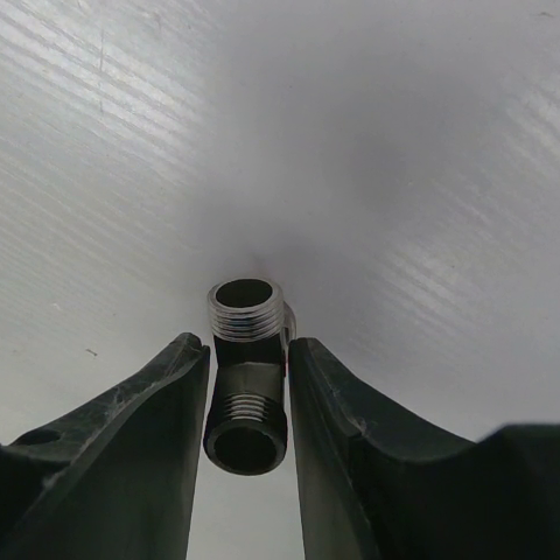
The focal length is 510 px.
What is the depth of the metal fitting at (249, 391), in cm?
13.1
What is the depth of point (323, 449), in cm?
8.3
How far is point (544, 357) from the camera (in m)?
0.165
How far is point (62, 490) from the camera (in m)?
0.048
